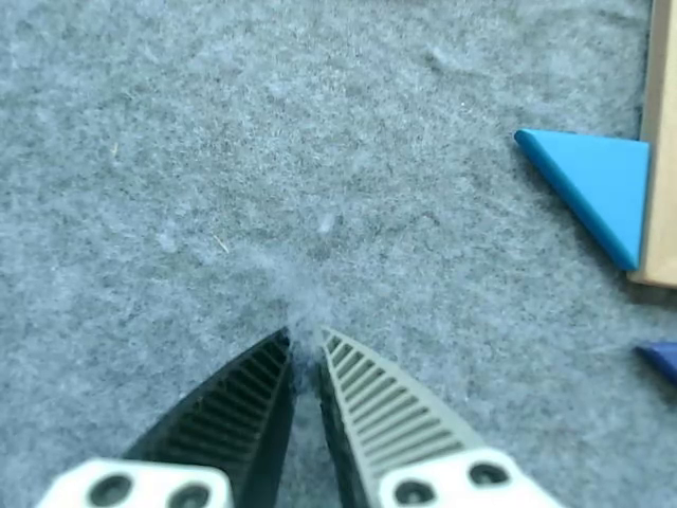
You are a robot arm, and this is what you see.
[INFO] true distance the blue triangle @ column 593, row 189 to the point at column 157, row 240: 4.6 in.
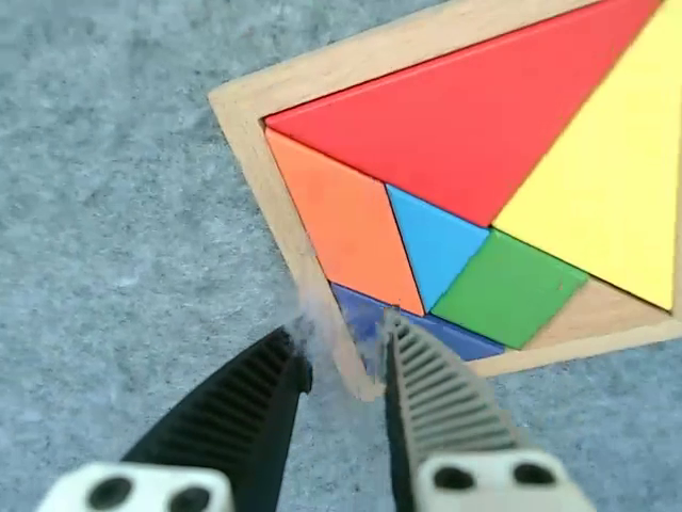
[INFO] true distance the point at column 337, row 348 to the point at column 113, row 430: 4.4 in.
